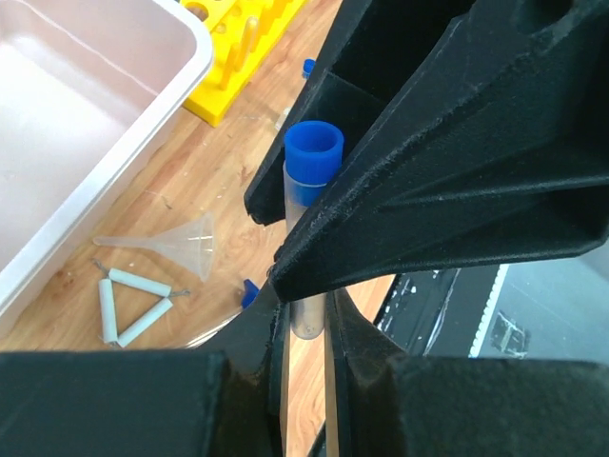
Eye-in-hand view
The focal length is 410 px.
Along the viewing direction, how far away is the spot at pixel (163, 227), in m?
The spot at pixel (163, 227) sits about 0.397 m away.
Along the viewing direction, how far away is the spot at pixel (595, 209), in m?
The spot at pixel (595, 209) sits about 0.092 m away.
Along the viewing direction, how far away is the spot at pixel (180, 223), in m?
The spot at pixel (180, 223) sits about 0.403 m away.
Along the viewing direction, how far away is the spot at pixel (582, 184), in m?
The spot at pixel (582, 184) sits about 0.083 m away.
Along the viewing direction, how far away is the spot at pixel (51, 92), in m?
The spot at pixel (51, 92) sits about 0.391 m away.
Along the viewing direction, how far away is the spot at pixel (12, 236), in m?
The spot at pixel (12, 236) sits about 0.349 m away.
